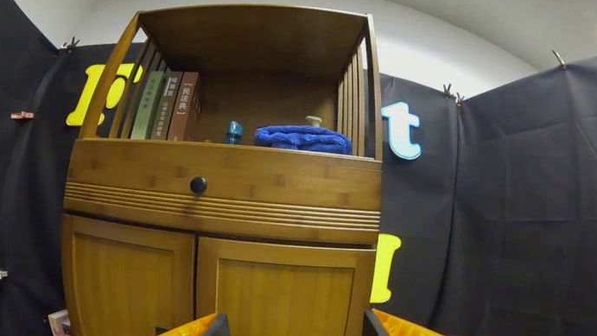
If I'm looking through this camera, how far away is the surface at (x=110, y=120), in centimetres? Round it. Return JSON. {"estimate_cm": 75}
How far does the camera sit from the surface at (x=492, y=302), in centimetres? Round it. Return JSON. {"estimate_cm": 67}
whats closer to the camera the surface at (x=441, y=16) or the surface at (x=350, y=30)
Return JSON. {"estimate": "surface at (x=350, y=30)"}
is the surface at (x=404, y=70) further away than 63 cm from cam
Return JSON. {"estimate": true}
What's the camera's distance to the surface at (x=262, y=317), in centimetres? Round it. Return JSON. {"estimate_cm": 37}
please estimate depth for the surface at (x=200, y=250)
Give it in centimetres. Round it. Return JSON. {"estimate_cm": 38}
